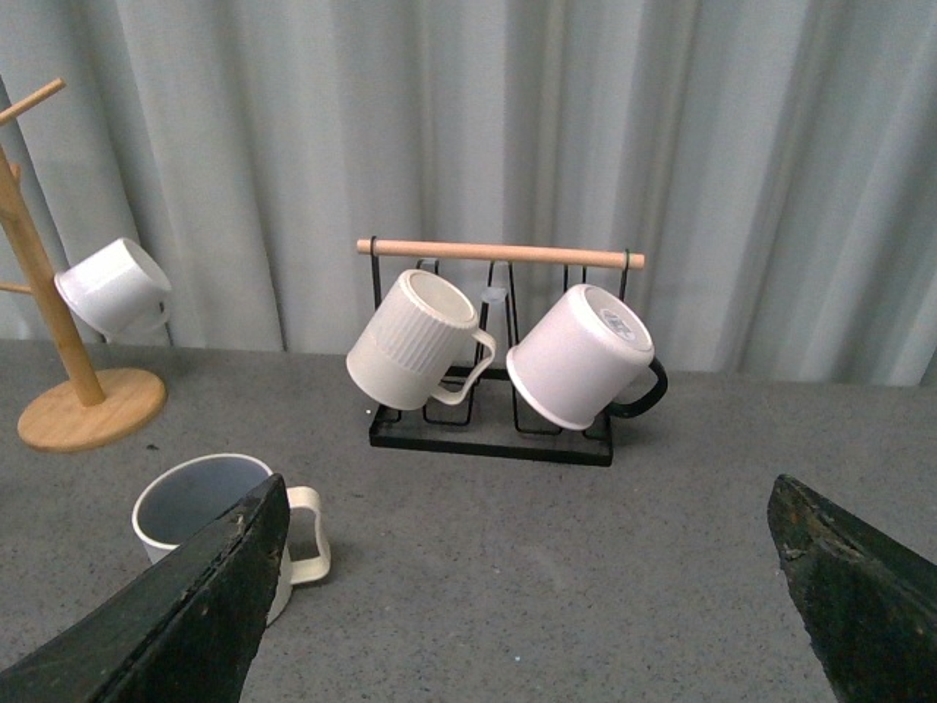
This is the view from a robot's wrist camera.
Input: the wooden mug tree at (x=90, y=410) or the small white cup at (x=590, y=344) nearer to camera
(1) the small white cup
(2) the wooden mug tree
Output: 1
